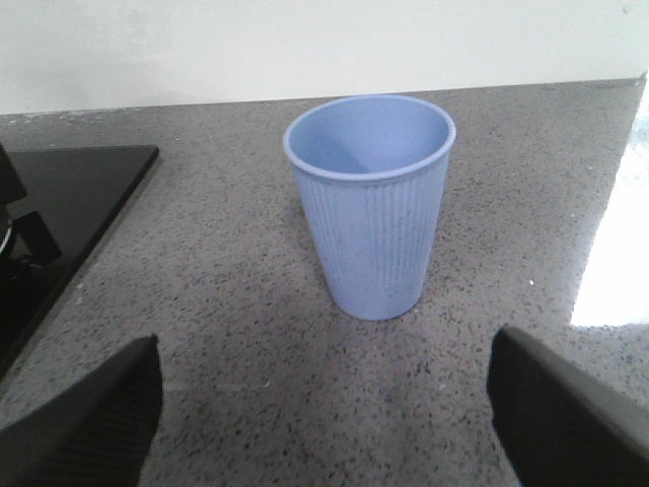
Going 5 inches along the direction the fingers point: short of the light blue ribbed cup at (368, 156) still?
[A] Yes
[B] No
[A] Yes
Q: Based on the wrist camera image, which vertical direction must the end effector shift to point directly at the light blue ribbed cup at (368, 156)?
[A] up
[B] down
[A] up
Tell me the sideways offset of the light blue ribbed cup at (368, 156) relative to the end effector.
[A] right by 1 inch
[B] left by 1 inch
[A] right by 1 inch
